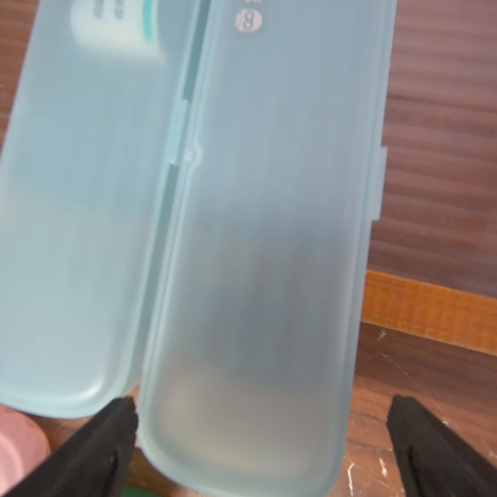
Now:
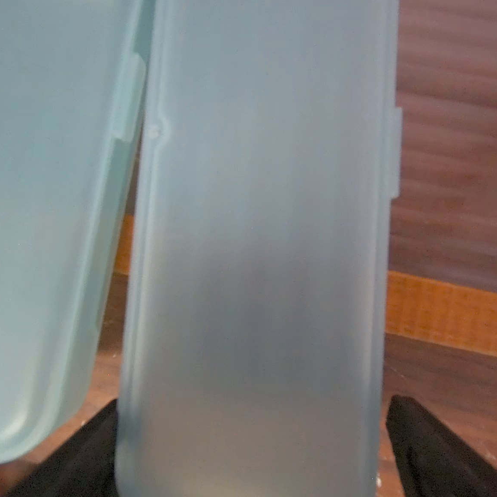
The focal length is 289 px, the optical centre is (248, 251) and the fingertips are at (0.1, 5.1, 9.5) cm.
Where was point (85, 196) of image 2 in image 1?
[146, 208]
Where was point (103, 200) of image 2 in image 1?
[158, 212]
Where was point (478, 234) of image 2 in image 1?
[483, 246]
